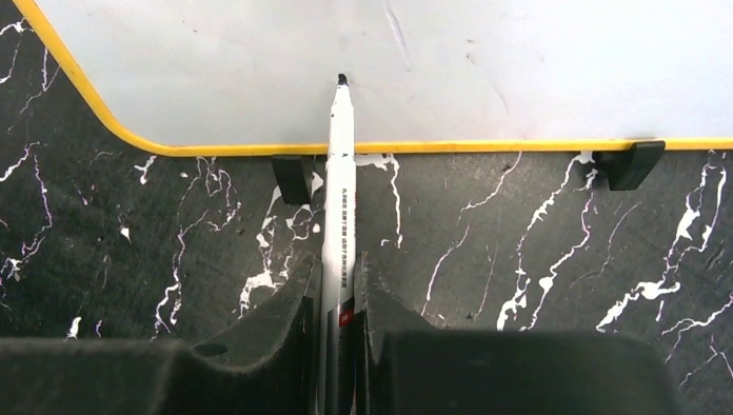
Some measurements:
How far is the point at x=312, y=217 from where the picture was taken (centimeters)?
23.3 cm.

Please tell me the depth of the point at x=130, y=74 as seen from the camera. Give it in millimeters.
167 mm.

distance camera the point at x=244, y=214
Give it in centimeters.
23.2 cm.

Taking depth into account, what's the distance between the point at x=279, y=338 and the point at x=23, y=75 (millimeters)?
229 mm.

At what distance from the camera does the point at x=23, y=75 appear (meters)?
0.224 m.

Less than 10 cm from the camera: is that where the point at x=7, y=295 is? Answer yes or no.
No.

